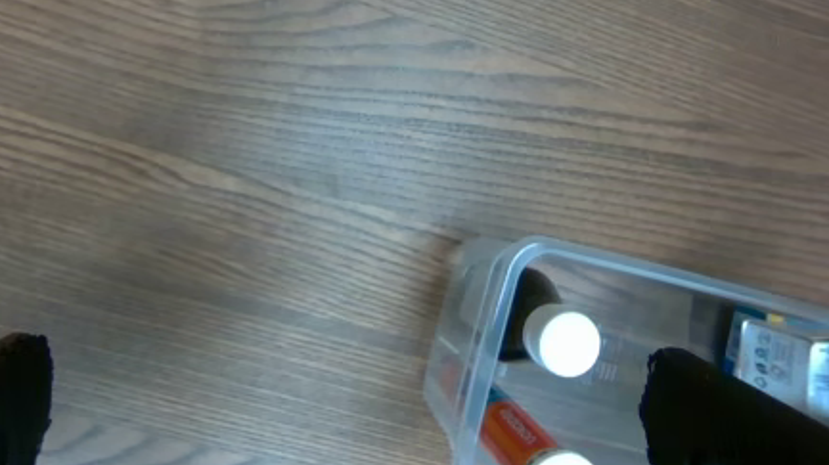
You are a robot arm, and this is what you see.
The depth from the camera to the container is 42 centimetres.
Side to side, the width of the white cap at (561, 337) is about 3 centimetres.
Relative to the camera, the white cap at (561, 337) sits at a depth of 28 centimetres.
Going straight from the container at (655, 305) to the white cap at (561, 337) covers 18 centimetres.
